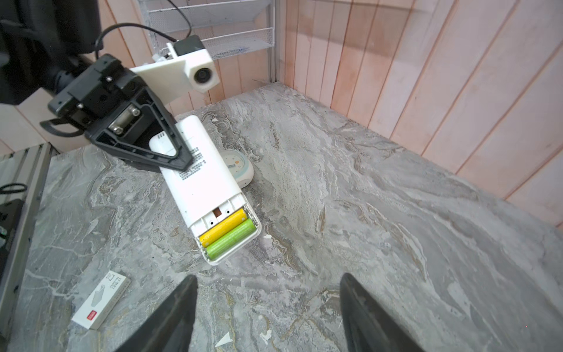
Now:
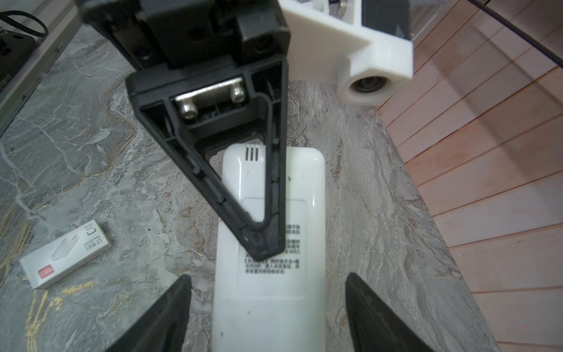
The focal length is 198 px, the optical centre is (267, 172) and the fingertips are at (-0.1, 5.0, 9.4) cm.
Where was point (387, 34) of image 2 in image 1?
[191, 52]
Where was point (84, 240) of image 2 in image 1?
[109, 284]
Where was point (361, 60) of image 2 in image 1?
[187, 68]
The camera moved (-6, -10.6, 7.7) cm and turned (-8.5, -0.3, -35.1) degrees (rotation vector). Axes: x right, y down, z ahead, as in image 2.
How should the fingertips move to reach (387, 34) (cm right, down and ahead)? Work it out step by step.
In image 1: (191, 52)
Lens distortion: small, but non-square pixels can throw off triangulation
Depth ≈ 9.8 cm
Right of the camera ≈ 6.0 cm
Down from the camera ≈ -6.4 cm
From the fingertips = (right, down, depth) − fingertips = (6.0, -6.4, 9.8) − (-0.1, 5.0, 9.4) = (6.1, -11.4, 0.4) cm
Between the fingers? no
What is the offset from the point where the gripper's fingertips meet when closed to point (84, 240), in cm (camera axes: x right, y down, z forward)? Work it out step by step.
In image 1: (109, 284)
Lens distortion: small
With the camera's turn undone = (109, 284) rotated by (8.5, 0.3, 35.1) degrees = (90, 146)
Shift in y = 146 − 240 = -94 px
Pixels from centre = 146 − 172 = -26 px
Depth = (focal length × move down − pixels from centre × move ahead) ÷ shift = (198 × (-10.6) − (-26) × 7.7) ÷ (-94) = (-2098.8 − (-200.2)) ÷ (-94) = -1898.6 ÷ (-94) = 20.2 cm
Right of the camera ≈ -18.7 cm
Down from the camera ≈ 6.6 cm
From the fingertips = (right, down, depth) − fingertips = (-18.7, 6.6, 20.2) − (-0.1, 5.0, 9.4) = (-18.6, 1.6, 10.8) cm
Between the fingers? no
